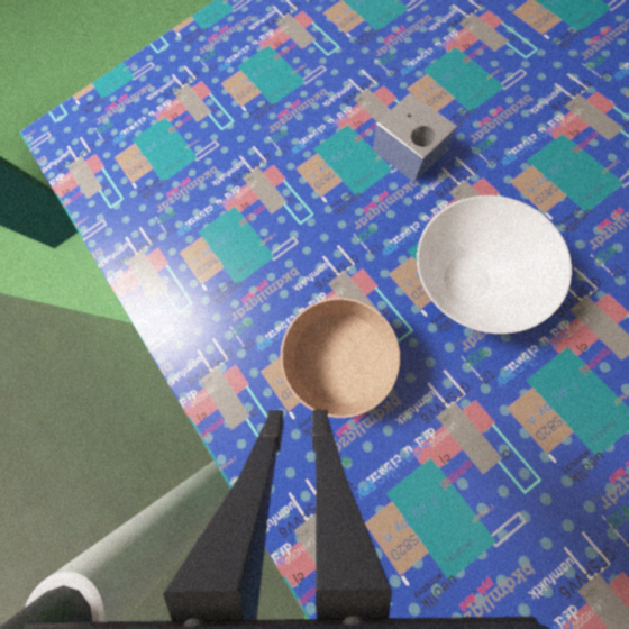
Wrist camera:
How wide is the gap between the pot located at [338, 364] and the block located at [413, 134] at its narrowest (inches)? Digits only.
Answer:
7.2
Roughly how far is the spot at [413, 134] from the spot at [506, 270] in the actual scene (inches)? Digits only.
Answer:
7.5
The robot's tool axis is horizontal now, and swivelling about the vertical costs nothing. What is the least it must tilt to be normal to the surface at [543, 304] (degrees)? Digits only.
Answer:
36
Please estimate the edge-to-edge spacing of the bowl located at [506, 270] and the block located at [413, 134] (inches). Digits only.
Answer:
2.8
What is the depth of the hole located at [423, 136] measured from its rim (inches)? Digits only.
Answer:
1.0
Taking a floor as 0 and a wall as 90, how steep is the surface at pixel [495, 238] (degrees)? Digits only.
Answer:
50
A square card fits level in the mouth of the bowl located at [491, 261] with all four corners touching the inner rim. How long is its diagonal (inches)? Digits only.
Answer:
5.4
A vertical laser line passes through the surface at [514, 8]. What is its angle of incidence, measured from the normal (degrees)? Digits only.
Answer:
0
